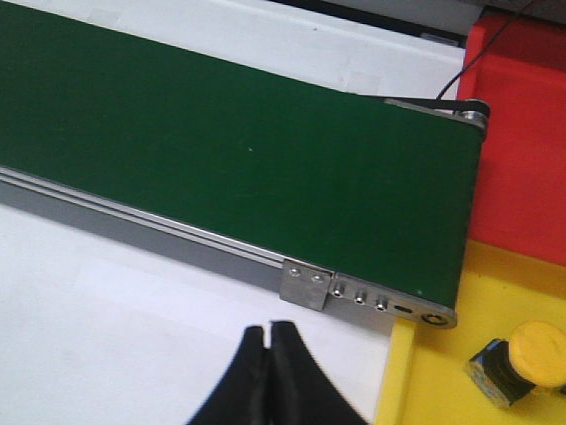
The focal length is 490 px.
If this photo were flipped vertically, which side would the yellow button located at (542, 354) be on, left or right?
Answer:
Right.
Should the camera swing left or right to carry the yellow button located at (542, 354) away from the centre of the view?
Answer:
Left.
